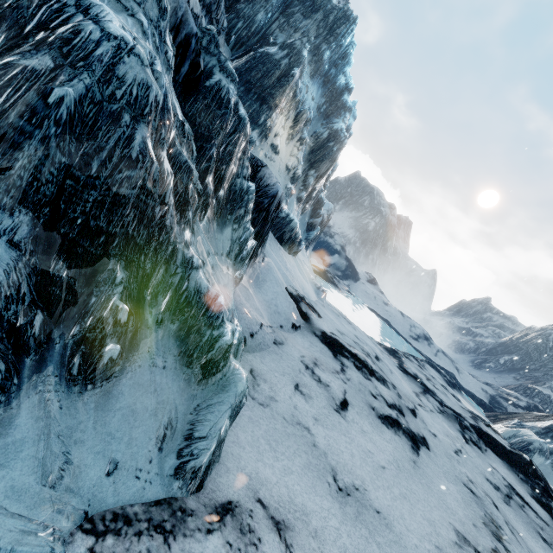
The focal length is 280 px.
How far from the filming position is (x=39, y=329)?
199 cm

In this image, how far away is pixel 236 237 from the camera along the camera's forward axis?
6086 mm

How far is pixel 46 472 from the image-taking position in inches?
77.0

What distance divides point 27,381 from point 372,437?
23.0ft

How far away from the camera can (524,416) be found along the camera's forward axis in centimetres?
2486

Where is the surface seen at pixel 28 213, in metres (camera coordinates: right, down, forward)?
(-1.66, -0.42, 1.85)

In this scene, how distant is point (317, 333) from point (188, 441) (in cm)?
739

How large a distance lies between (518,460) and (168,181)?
1861cm

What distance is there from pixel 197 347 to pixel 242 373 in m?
0.84

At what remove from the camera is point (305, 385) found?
6.46m

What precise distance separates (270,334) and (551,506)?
563 inches

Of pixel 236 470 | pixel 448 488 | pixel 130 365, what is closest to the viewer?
pixel 130 365

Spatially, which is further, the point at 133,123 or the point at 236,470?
the point at 236,470

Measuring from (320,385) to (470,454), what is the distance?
894 centimetres

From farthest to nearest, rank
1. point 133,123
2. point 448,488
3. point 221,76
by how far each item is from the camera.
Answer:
point 448,488, point 221,76, point 133,123

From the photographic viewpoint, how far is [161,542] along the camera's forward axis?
229 centimetres

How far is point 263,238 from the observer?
8656 millimetres

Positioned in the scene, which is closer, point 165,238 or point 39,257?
point 39,257

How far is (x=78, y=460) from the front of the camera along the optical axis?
2.18 meters

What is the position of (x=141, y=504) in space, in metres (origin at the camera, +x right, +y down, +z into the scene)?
(-1.19, 2.00, 2.43)

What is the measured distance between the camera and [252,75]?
13.2 m

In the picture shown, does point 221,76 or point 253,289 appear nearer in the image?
point 221,76

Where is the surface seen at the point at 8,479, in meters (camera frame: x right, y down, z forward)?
(-1.73, 1.30, 1.78)
